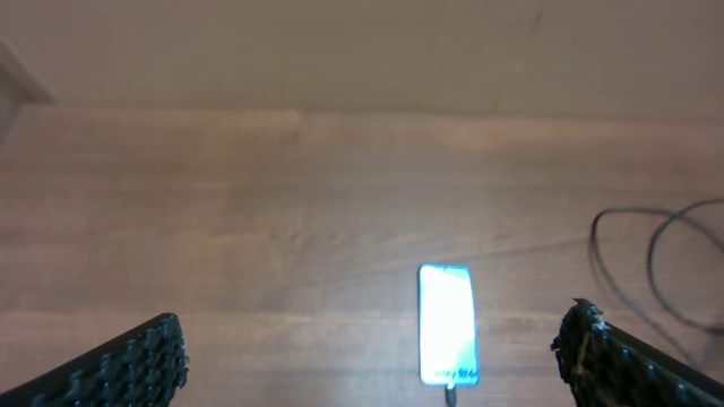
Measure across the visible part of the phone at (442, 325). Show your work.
Physical span ≈ 7.5 cm
Endpoints: (420, 326), (474, 325)
Span in the image = sqrt((474 - 420)^2 + (326 - 325)^2) = 54 px
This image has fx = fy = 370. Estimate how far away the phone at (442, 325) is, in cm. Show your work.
Distance from the camera = focal length * physical span / span in the image = 370 * 7.5 / 54 = 51.4 cm
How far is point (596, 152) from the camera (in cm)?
67.2
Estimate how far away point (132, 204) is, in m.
0.570
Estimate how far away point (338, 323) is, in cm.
50.1
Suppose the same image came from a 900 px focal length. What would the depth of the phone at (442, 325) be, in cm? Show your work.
Distance from the camera = focal length * physical span / span in the image = 900 * 7.5 / 54 = 125.0 cm
